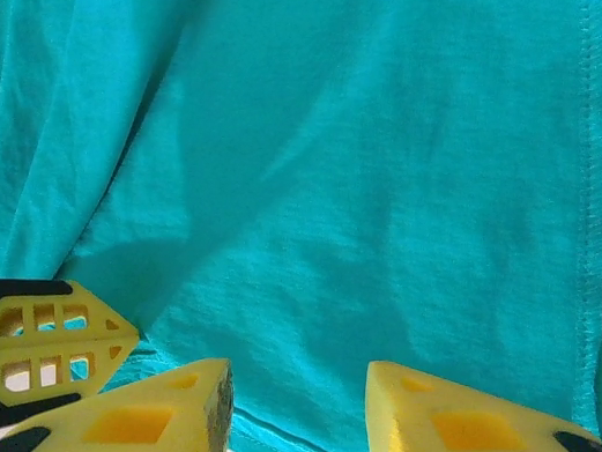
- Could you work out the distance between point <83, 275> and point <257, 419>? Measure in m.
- Measured in 3D, the distance from point <83, 275> to point <257, 419> is 0.13 m.
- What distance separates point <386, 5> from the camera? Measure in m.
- The estimated depth of point <386, 5> from the camera is 0.15 m.
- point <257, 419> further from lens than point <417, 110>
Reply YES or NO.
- YES.
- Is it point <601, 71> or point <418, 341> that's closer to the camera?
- Point <601, 71> and point <418, 341> differ in depth, and the closer of them is point <601, 71>.
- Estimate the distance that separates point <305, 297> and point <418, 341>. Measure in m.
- The straight-line distance between point <305, 297> and point <418, 341> is 0.04 m.
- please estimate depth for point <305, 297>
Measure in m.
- Point <305, 297> has a depth from the camera of 0.17 m.
